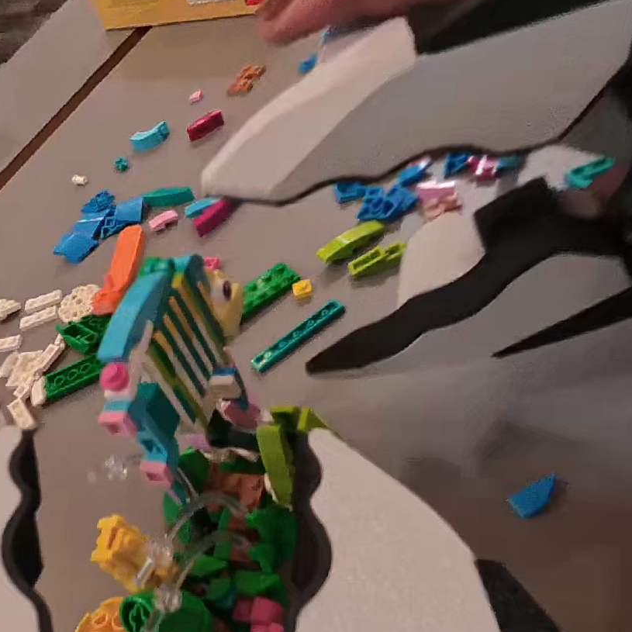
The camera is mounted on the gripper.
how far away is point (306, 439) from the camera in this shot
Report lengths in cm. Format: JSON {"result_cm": 12.2}
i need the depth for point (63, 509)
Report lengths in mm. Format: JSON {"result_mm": 255}
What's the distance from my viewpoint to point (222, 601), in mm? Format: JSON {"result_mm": 187}
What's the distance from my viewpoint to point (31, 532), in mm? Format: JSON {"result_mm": 87}
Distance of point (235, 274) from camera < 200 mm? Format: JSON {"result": false}
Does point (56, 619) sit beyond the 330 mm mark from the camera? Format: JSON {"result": false}
